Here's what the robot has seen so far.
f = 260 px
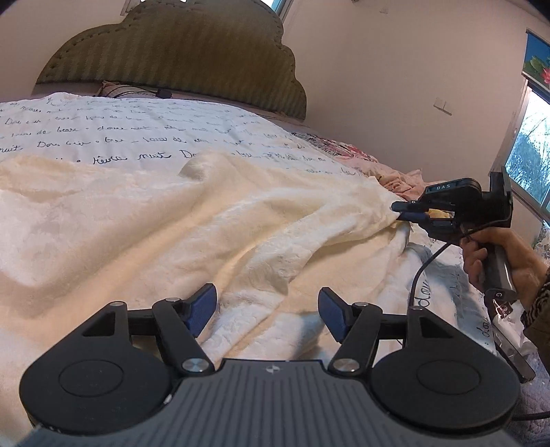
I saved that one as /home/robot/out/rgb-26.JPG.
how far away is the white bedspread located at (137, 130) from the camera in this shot 34 cm
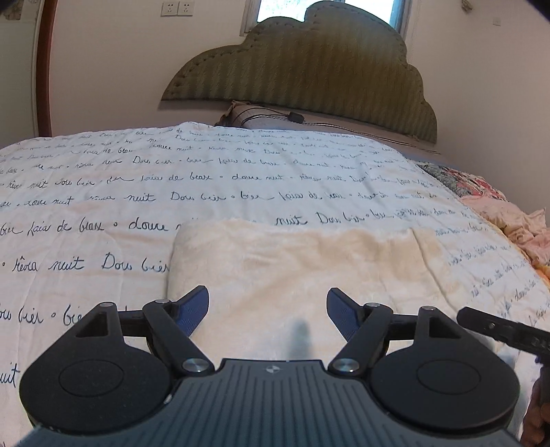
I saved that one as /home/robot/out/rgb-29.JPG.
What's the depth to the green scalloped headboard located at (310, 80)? 129 cm
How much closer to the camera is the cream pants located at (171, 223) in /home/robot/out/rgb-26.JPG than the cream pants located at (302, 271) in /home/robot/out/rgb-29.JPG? 4 cm
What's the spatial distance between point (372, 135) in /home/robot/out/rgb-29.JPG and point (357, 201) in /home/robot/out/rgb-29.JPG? 109 cm
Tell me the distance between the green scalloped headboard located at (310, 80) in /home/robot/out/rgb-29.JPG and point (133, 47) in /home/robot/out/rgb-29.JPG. 101 cm
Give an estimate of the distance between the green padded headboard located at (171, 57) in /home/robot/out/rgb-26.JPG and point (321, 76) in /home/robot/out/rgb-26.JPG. 143 cm
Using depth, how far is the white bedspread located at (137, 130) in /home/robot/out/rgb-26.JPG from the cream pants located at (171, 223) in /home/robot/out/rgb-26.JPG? 27 cm
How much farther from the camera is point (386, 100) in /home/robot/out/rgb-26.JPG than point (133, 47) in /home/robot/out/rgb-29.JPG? 79 cm
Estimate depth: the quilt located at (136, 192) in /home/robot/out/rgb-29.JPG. 33 cm
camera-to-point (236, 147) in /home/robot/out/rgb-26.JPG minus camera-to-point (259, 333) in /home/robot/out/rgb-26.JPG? 29 cm
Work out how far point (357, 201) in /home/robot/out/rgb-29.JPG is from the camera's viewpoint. 42 cm
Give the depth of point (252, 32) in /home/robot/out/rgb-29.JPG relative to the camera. 105 cm
